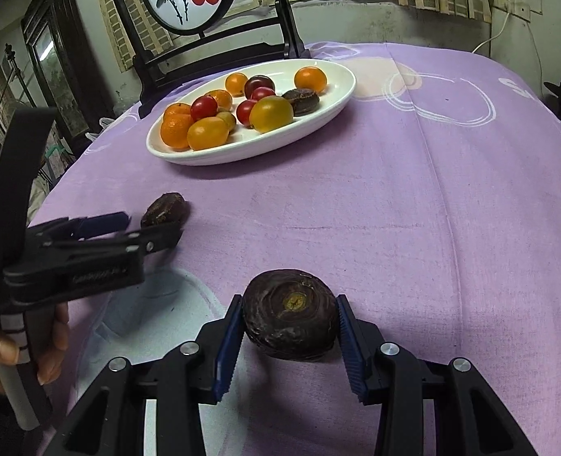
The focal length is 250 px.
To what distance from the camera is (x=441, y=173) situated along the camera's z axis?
159mm

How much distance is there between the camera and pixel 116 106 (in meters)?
1.157

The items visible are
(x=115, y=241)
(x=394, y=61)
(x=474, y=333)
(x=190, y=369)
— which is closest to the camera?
(x=190, y=369)

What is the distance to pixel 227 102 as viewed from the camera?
28.3 centimetres

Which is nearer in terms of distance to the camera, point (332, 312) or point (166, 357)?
point (166, 357)

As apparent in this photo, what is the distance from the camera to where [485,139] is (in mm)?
166

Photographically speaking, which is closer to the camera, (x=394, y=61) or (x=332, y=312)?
(x=332, y=312)

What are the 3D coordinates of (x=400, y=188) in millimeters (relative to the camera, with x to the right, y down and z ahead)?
(85, -29, 162)

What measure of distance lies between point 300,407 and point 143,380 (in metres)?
0.073

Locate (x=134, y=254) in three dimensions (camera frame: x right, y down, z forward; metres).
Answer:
(-0.077, 0.013, 0.115)

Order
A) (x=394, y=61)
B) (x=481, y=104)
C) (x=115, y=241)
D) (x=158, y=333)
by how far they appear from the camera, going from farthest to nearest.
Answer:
(x=394, y=61) > (x=481, y=104) > (x=158, y=333) > (x=115, y=241)

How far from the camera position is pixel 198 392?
0.205 feet

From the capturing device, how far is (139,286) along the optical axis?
16.6 centimetres

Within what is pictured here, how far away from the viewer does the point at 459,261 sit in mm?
118

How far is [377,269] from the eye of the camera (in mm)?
132

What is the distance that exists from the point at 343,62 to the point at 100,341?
1.556 feet

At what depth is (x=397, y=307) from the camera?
115 millimetres

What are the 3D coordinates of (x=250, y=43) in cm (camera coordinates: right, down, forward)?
(-14.1, -81.2, 88.3)

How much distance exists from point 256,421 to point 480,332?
123 millimetres

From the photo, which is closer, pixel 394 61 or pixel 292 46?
pixel 394 61

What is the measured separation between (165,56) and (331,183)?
494 mm

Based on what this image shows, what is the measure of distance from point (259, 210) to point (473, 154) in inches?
7.36

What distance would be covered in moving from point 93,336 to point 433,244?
0.255 metres
